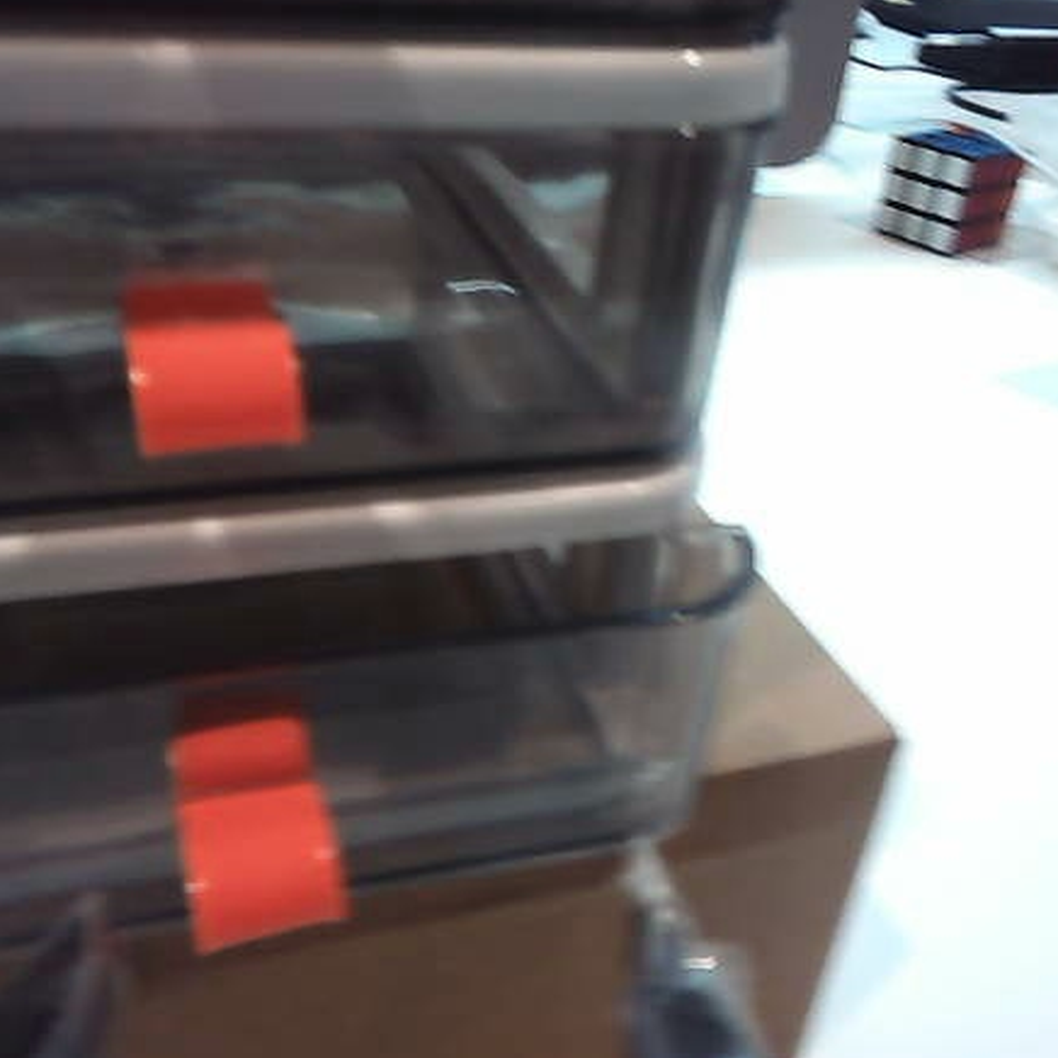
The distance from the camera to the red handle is 0.130m.
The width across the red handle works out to 0.018m.
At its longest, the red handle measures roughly 0.027m.
